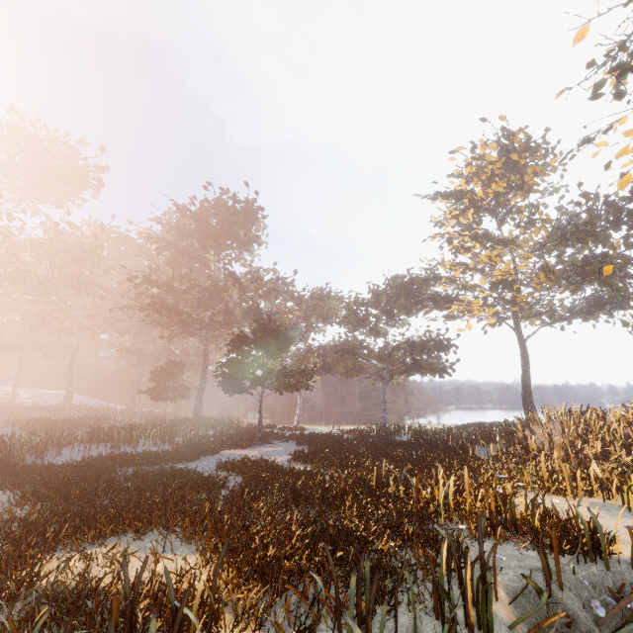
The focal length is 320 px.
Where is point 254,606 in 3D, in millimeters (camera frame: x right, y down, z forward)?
(-854, 4013, 4375)

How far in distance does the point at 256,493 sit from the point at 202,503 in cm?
164

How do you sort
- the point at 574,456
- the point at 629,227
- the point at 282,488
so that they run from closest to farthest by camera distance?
1. the point at 282,488
2. the point at 574,456
3. the point at 629,227

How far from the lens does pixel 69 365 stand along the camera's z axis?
180 ft

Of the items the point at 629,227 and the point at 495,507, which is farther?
the point at 629,227

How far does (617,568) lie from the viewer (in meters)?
5.84

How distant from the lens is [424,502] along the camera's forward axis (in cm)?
849

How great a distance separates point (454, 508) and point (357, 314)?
31.2 metres

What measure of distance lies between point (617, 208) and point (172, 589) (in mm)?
39868

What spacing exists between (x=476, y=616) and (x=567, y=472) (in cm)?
807

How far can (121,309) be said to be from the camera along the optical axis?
3594cm

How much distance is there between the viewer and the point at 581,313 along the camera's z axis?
3512 centimetres

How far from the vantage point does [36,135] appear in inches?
1330

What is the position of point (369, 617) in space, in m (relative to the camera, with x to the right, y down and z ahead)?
(0.59, 3.35, 3.52)

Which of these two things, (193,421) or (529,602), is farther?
(193,421)

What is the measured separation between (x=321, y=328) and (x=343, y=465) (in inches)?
1419

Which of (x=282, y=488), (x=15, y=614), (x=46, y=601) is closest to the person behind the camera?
(x=15, y=614)

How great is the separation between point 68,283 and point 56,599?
44.5m

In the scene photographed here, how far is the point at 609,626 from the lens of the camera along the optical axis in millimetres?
5176

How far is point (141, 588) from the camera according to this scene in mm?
4914

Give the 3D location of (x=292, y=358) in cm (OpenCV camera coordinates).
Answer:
(-323, 560, 4216)

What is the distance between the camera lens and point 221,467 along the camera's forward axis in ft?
45.7

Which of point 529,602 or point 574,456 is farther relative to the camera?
point 574,456
